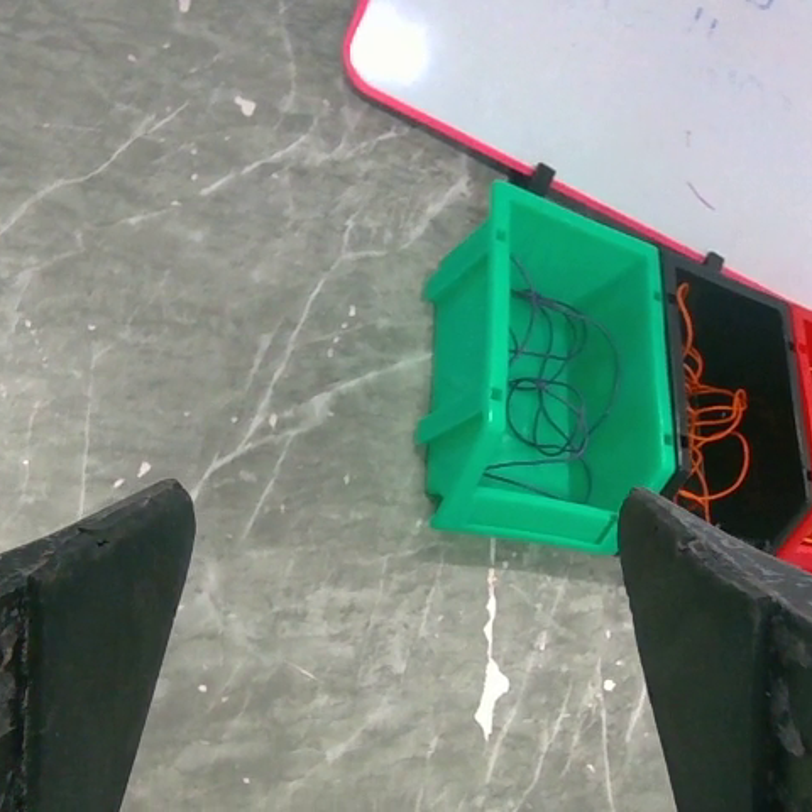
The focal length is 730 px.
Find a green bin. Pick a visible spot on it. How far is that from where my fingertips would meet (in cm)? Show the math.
Where the fingertips would meet: pixel (402, 496), depth ≈ 14.9 cm
Green bin: pixel (547, 288), depth ≈ 46.6 cm
Forward = object depth - fingertip depth = 46.6 - 14.9 = 31.7 cm
Right of the fingertips ≈ 7.9 cm
Down from the fingertips ≈ -9.5 cm
Total distance = √(forward² + right² + down²) = √(31.7² + 7.9² + (-9.5)²) = 34.0 cm
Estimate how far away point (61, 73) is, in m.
0.373
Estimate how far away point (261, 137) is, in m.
0.420
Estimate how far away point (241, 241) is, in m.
0.395
